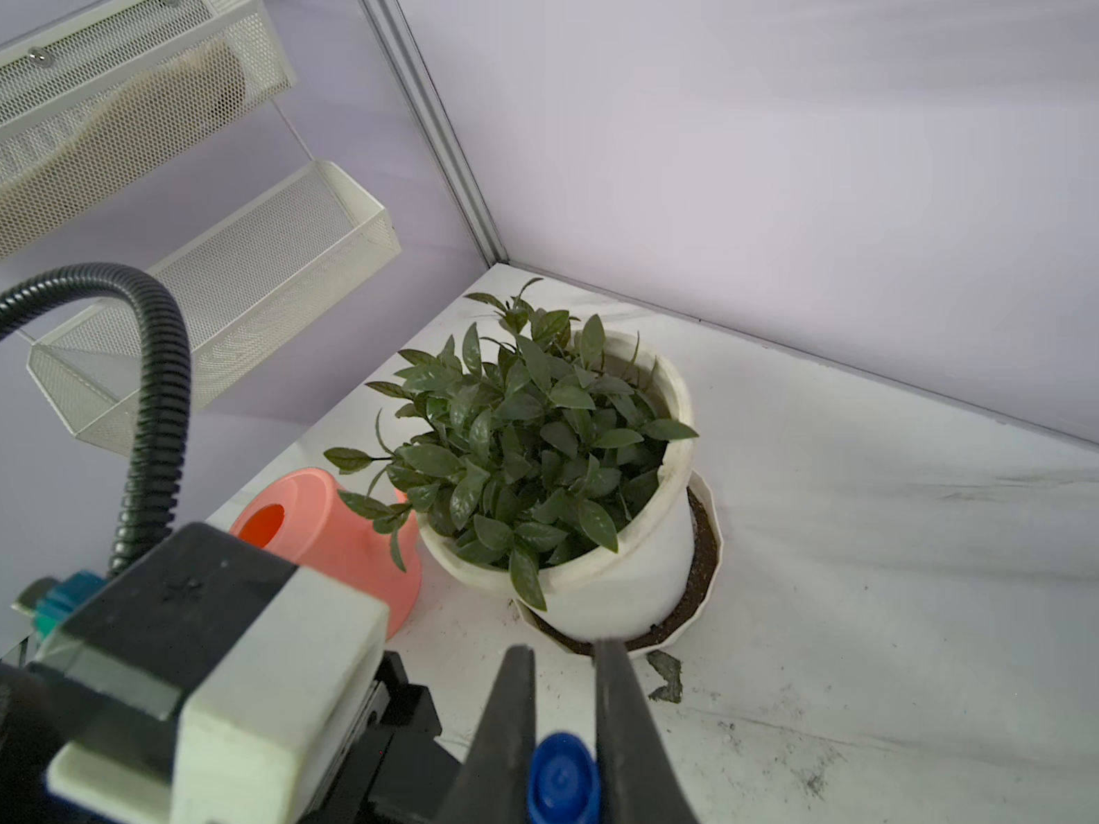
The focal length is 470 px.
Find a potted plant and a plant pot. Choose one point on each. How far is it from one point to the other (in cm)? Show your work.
Potted plant: at (542, 477), depth ≈ 22.2 cm
Plant pot: at (611, 593), depth ≈ 25.3 cm
Gap in the image plane ≈ 7.3 cm
Depth gap = 25.3 − 22.2 = 3.1 cm
Distance = √(gap in the image plane² + depth gap²) = √(7.3² + 3.1²) = 7.9 cm
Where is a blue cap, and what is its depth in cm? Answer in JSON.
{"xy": [565, 777], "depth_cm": 7.3}
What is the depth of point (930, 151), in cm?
27.9
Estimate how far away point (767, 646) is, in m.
0.290
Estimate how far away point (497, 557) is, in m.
0.219
